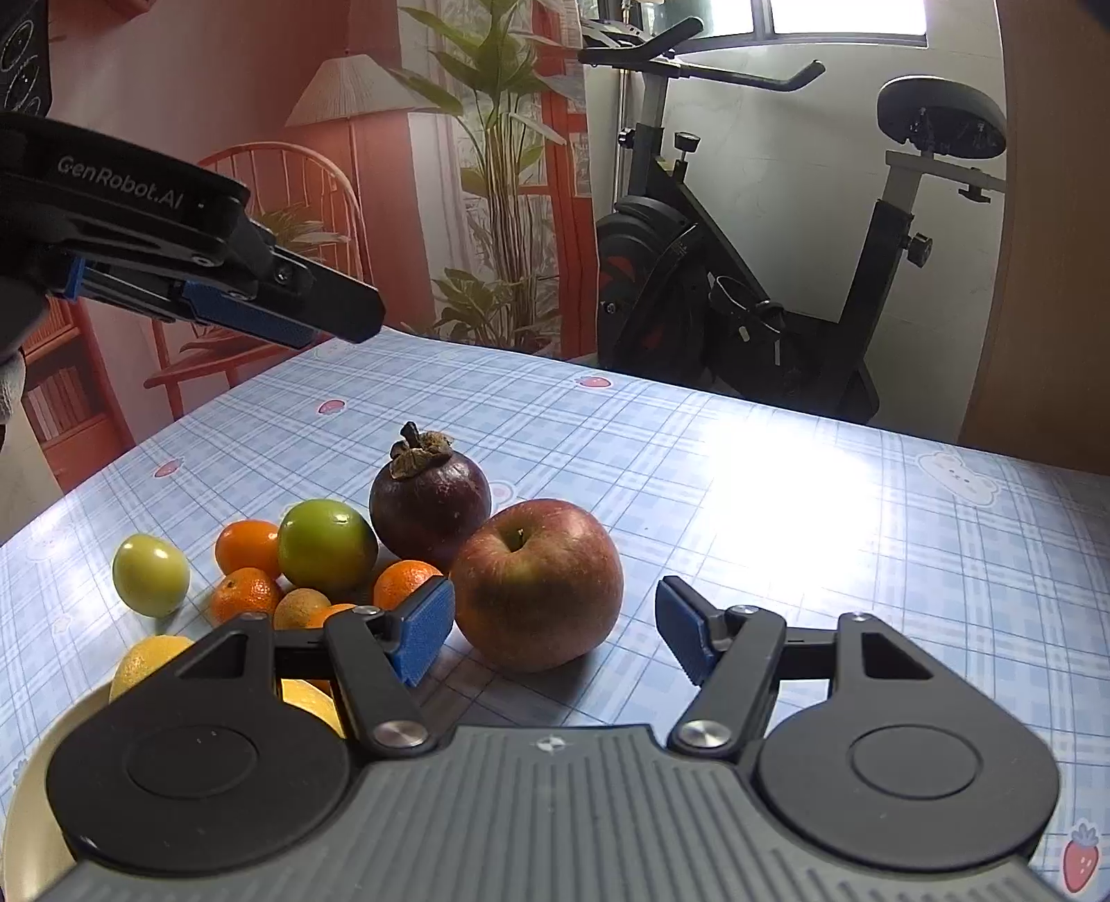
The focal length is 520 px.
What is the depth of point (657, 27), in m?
1.200
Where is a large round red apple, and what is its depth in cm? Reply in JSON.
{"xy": [538, 577], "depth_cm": 17.2}
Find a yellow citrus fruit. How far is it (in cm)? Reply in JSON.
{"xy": [152, 653], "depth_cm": 13.7}
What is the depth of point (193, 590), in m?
0.241
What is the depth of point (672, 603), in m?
0.115
